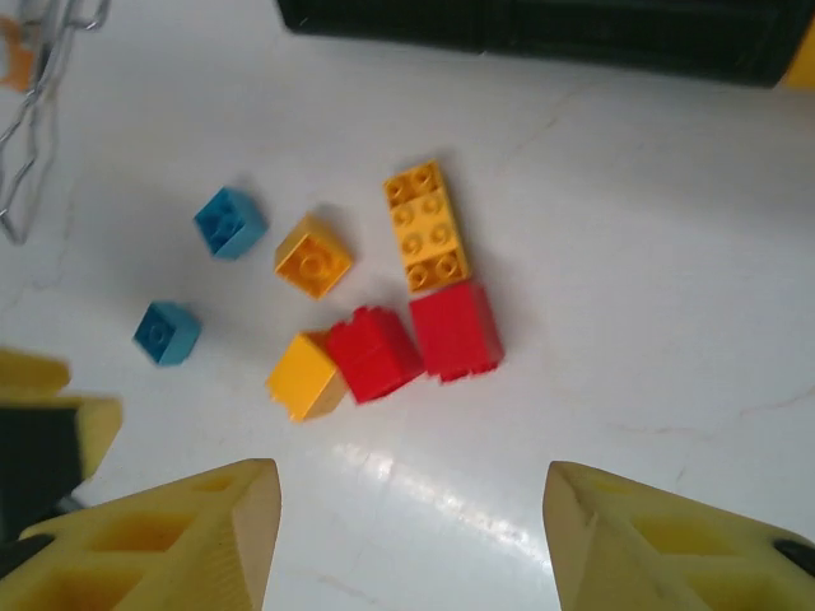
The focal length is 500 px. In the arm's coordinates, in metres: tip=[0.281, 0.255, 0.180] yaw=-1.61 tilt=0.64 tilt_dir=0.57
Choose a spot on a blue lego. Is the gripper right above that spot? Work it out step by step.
Blue lego: at (231, 222)
Going straight down, the gripper lands at: (544, 388)
Offset right in the picture ≈ -0.188 m
Offset up in the picture ≈ 0.095 m
Picture right, in the arm's axes = (cos(yaw), sin(yaw)) = (cos(-1.61), sin(-1.61)) = (-0.039, -0.999)
Picture up, in the arm's axes = (-sin(yaw), cos(yaw)) = (0.999, -0.039)
Move = offset right · picture right + offset up · picture up = -0.188 · (-0.039, -0.999) + 0.095 · (0.999, -0.039) = (0.102, 0.184) m
New position = tip + move = (0.281, 0.255) + (0.102, 0.184) = (0.383, 0.439) m
Distance to move = √(0.102² + 0.184²) = 0.210 m
Lined up (within 0.02 m)? 0.210 ≥ 0.02, so no
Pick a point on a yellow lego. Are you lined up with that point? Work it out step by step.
Yellow lego: at (312, 260)
Going straight down, the gripper lands at: (544, 388)
Offset right in the picture ≈ -0.125 m
Offset up in the picture ≈ 0.067 m
Picture right, in the arm's axes = (cos(yaw), sin(yaw)) = (cos(-1.61), sin(-1.61)) = (-0.039, -0.999)
Picture up, in the arm's axes = (-sin(yaw), cos(yaw)) = (0.999, -0.039)
Move = offset right · picture right + offset up · picture up = -0.125 · (-0.039, -0.999) + 0.067 · (0.999, -0.039) = (0.072, 0.122) m
New position = tip + move = (0.281, 0.255) + (0.072, 0.122) = (0.353, 0.377) m
Distance to move = √(0.072² + 0.122²) = 0.142 m
Lined up (within 0.02 m)? 0.142 ≥ 0.02, so no
